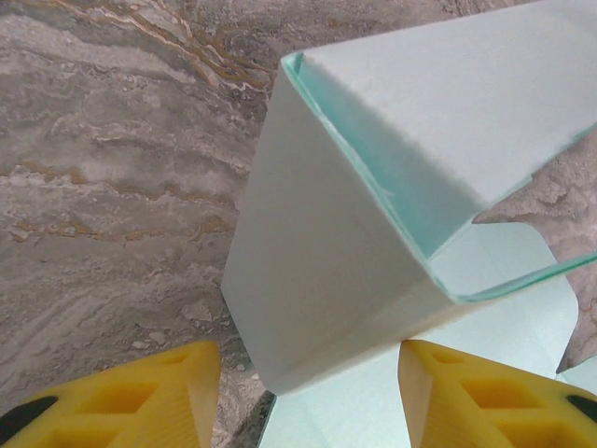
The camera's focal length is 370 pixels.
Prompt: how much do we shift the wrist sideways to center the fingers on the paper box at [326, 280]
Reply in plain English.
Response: Seen from the wrist camera, the paper box at [326, 280] is offset from the fingertips by 0.4 centimetres to the right.

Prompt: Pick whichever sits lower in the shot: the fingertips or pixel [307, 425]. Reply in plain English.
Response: Pixel [307, 425] is lower in the shot.

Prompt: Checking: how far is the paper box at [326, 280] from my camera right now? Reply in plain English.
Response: Along the camera's viewing axis, the paper box at [326, 280] is 7.3 centimetres out.

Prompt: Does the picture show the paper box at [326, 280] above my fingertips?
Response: Yes.

